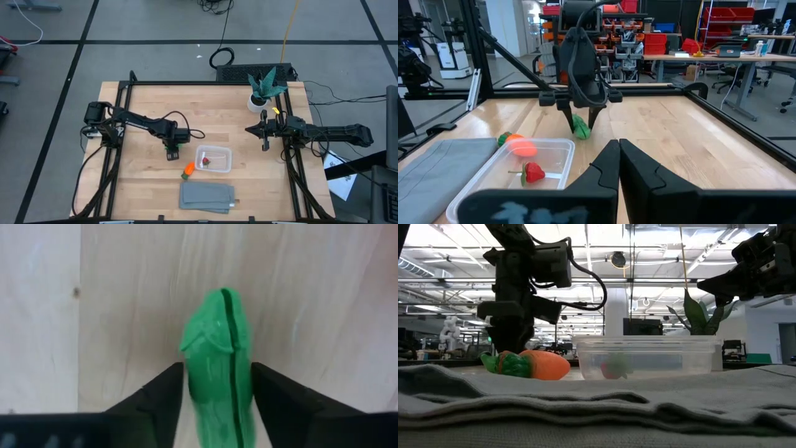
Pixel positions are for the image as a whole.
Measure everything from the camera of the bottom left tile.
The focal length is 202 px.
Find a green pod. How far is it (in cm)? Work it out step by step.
Pixel: (219, 367)
Edges: (187, 370), (251, 367)
Span in pixels = √((251 - 187)² + (370 - 367)²) = 64 px
Real span ≈ 3.1 cm
Depth = focal length × real span / span in pixels = 202 × 3.1 / 64 = 9.8 cm
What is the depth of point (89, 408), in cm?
11.9
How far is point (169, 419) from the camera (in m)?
0.078
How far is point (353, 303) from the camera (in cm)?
10.8
